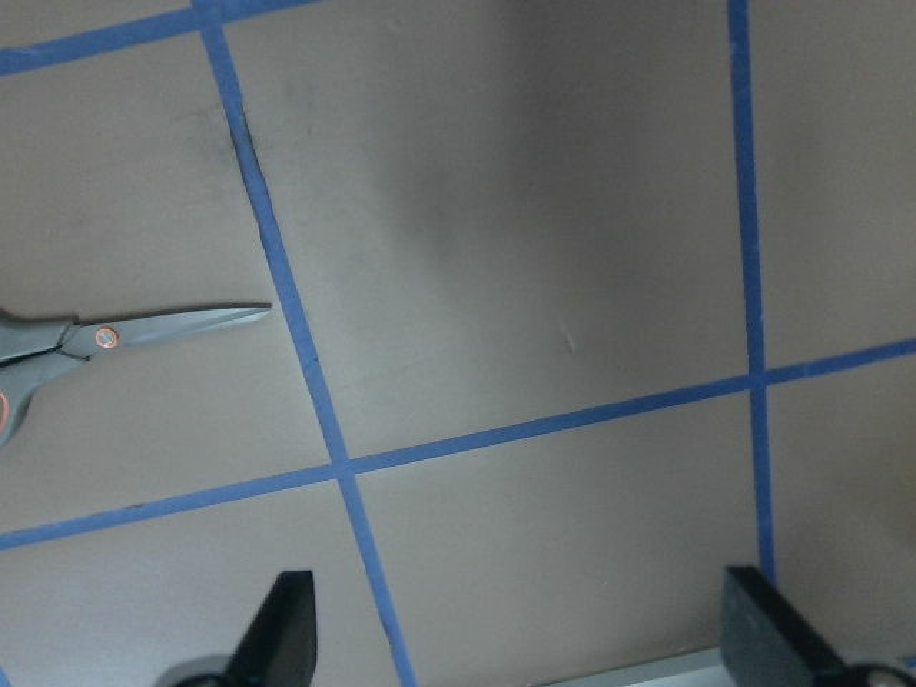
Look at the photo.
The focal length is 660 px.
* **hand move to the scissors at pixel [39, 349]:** 22.5 centimeters left, 3.7 centimeters up, 17.7 centimeters forward
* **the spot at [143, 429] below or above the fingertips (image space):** above
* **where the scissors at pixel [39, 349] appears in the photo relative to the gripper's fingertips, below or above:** above
